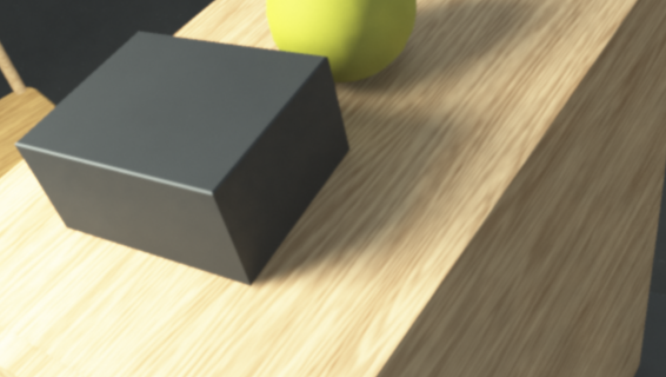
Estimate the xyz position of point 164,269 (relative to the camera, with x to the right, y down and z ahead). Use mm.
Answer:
(-77, 37, 351)

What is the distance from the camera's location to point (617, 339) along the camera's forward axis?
2.187 ft

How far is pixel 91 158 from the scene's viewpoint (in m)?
0.328

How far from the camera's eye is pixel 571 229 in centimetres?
45.1

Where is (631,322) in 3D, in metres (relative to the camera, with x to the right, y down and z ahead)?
(0.268, 0.120, 0.699)

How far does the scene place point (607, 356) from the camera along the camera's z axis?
25.69 inches

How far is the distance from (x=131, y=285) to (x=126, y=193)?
4.6 cm

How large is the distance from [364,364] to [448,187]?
9.9 cm

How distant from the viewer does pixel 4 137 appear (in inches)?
67.14

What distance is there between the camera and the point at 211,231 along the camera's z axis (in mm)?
316

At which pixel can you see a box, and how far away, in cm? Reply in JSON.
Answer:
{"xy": [192, 150], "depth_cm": 31.8}

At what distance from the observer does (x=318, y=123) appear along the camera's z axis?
13.94 inches

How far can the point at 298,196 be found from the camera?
35.1cm
